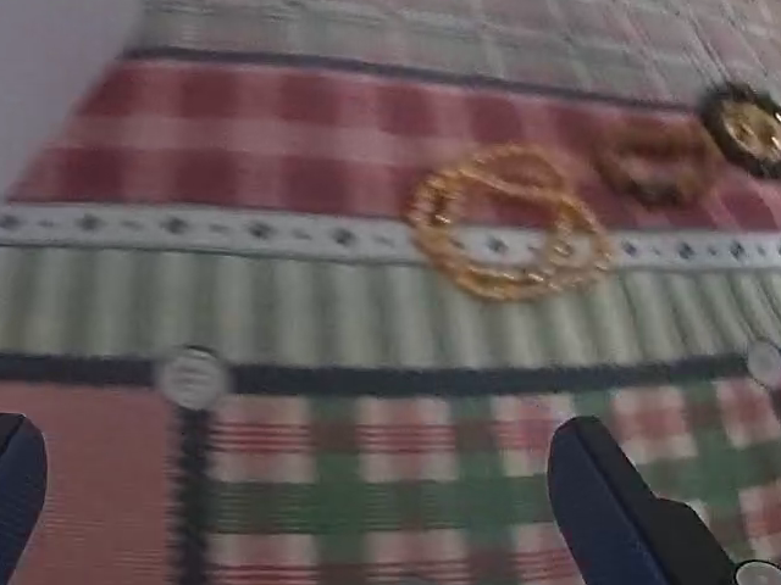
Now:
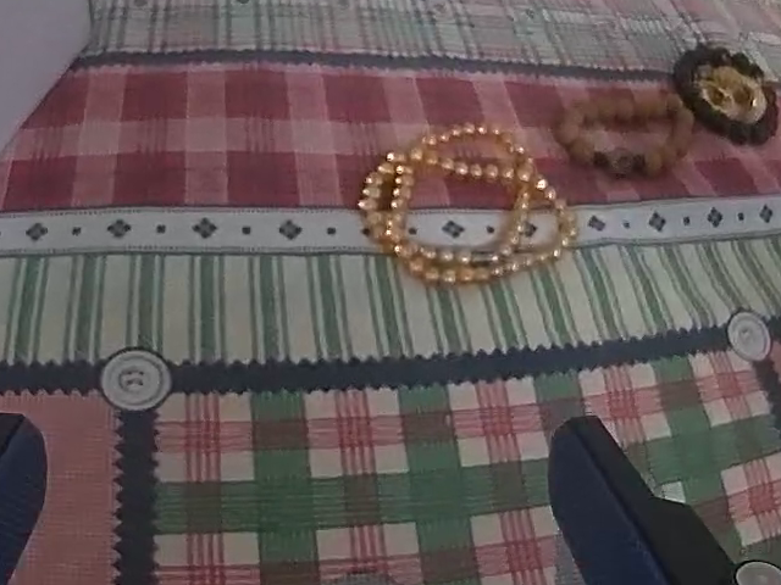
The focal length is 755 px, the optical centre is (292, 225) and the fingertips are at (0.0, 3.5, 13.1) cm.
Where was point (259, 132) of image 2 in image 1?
[311, 138]
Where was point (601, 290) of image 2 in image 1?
[633, 313]
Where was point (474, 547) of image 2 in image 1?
[515, 554]
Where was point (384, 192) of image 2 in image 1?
[433, 205]
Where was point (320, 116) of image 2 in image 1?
[370, 126]
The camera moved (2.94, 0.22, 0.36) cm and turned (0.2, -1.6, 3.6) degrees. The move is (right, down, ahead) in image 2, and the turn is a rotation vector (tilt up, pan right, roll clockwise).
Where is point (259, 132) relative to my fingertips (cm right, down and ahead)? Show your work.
Same point in image 1: (311, 138)
Lens distortion: small
Without the rotation = (311, 138) rotated by (-0.2, 1.6, -3.6) degrees = (327, 139)
Shift in x = 327 - 259 = 68 px
Pixels from centre = 327 - 292 = 35 px
Depth = (focal length × move right - pixels from centre × move ahead) / shift = (755 × 2.94 - 35 × 0.36) / 68 = (2219.7 - 12.6) / 68 = 2207.1 / 68 = 32.5 cm
Right of the camera = (x - centre x) × depth / focal length = (259 - 292) × 32.5 / 755 = -1.4 cm
Down from the camera = (y - centre y) × depth / focal length = (132 - 225) × 32.5 / 755 = -4.0 cm
From the fingertips = (right, down, depth) - fingertips = (-1.4, -4.0, 32.5) - (0.0, 3.5, 13.1) = (-1.4, -7.5, 19.4) cm
Would closing now pinch that exact spot? no
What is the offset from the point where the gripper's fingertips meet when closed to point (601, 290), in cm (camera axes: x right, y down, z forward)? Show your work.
Same point in image 1: (633, 313)
Lens distortion: too large to triangulate
Depth ≈ 28.3 cm
Right of the camera ≈ 12.3 cm
Down from the camera ≈ 2.6 cm
From the fingertips = (right, down, depth) - fingertips = (12.3, 2.6, 28.3) - (0.0, 3.5, 13.1) = (12.3, -0.9, 15.2) cm
Would closing now pinch that exact spot? no
